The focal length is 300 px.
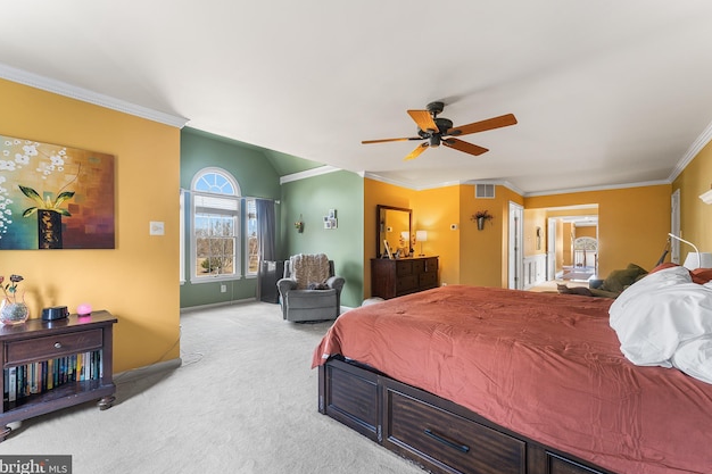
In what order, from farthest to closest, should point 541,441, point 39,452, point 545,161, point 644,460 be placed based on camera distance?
1. point 545,161
2. point 39,452
3. point 541,441
4. point 644,460

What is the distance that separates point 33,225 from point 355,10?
281 cm

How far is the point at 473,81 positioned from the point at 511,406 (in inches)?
87.2

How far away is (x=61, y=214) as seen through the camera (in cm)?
243

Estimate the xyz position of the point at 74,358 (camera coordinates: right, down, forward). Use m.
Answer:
(-2.19, 0.95, 2.34)

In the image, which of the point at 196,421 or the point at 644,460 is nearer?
the point at 644,460

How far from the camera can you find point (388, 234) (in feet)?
19.5

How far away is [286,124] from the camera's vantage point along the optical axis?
10.8ft

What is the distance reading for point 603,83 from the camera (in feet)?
7.71

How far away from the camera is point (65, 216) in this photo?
8.03ft

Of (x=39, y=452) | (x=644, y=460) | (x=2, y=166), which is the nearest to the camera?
(x=644, y=460)

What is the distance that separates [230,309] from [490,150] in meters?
5.15

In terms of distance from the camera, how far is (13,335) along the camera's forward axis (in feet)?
6.40

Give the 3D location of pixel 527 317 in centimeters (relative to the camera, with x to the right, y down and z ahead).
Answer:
(118, 56, 207)

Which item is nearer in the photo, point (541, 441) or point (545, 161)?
point (541, 441)

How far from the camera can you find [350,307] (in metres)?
5.52

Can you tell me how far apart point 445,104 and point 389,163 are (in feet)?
7.10

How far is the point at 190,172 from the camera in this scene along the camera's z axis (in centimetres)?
559

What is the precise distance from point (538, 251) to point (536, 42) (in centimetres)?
890

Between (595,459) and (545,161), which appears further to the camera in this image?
(545,161)

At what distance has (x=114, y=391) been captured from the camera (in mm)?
2294

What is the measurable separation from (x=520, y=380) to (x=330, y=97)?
2473mm

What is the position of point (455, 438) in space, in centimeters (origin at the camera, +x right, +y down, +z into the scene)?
(53, 107, 159)
